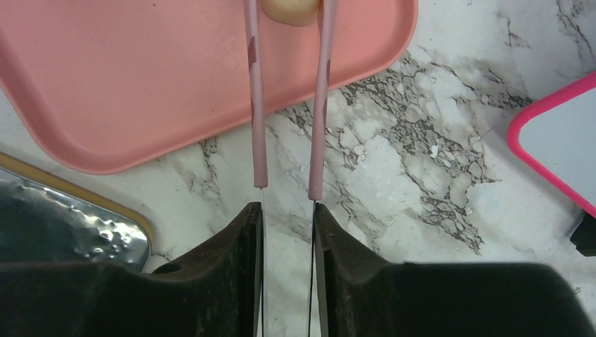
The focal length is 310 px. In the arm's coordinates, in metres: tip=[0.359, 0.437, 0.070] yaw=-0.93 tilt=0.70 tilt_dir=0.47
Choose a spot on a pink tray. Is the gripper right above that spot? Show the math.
Pink tray: at (125, 73)
Where the gripper would land: (281, 185)
Error right in the picture: about -0.084 m
Error up in the picture: about 0.069 m
Picture right, in the arm's axes = (cos(yaw), sin(yaw)) = (cos(-0.93), sin(-0.93)) = (0.598, -0.802)
Picture up, in the arm's axes = (-sin(yaw), cos(yaw)) = (0.802, 0.598)
Move = error right * picture right + error up * picture up = -0.084 * (0.598, -0.802) + 0.069 * (0.802, 0.598) = (0.005, 0.109) m
Goal = tip + move = (0.359, 0.437) + (0.005, 0.109) = (0.364, 0.546) m
Length of the move = sqrt(0.005^2 + 0.109^2) = 0.109 m
Lined up (within 0.02 m)? 0.109 >= 0.02, so no
